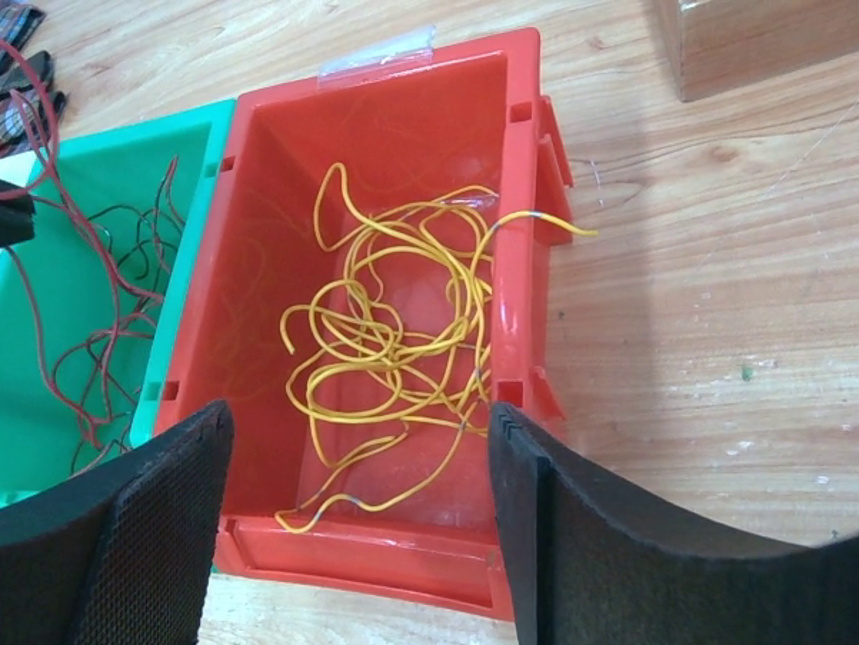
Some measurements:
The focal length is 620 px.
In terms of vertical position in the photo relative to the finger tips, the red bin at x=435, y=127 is further up.
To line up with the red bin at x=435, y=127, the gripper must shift right.
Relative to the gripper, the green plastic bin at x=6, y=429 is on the left.
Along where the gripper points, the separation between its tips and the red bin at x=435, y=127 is 13.0 cm.
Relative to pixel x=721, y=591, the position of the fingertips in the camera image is higher.
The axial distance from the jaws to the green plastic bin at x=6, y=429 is 6.3 cm.
